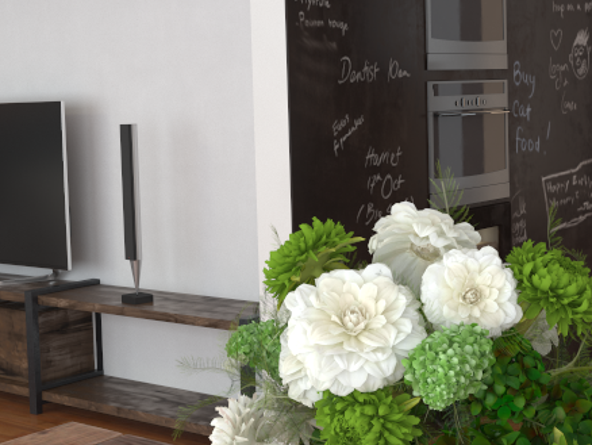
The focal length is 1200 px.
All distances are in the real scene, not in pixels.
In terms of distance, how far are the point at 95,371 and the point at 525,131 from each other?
6.74 feet

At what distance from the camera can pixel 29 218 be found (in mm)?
5041

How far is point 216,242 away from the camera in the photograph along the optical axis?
4657mm

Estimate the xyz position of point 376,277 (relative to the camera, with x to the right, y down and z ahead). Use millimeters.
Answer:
(60, 42, 915)

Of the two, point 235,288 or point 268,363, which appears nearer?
point 268,363

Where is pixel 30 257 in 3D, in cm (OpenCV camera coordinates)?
(-113, 15, 506)

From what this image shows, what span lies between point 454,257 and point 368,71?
125 inches

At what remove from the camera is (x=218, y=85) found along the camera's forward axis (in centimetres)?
457

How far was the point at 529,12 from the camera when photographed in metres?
4.90

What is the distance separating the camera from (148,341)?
4946 mm

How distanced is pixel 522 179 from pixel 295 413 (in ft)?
13.1

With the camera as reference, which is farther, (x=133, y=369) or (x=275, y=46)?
(x=133, y=369)

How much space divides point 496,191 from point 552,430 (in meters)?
3.85

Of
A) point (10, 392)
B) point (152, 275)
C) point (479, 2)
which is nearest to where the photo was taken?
point (479, 2)

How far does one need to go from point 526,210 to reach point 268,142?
158 centimetres

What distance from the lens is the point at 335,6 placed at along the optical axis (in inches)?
152

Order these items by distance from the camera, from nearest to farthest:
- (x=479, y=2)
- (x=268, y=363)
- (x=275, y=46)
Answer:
(x=268, y=363), (x=275, y=46), (x=479, y=2)

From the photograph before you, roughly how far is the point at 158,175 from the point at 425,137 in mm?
1135

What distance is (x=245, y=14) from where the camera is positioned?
4452 mm

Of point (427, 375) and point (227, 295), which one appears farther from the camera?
point (227, 295)

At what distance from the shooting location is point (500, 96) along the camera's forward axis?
186 inches

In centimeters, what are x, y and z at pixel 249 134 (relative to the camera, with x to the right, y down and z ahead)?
(-18, -33, 450)

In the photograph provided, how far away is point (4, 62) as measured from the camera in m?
5.33
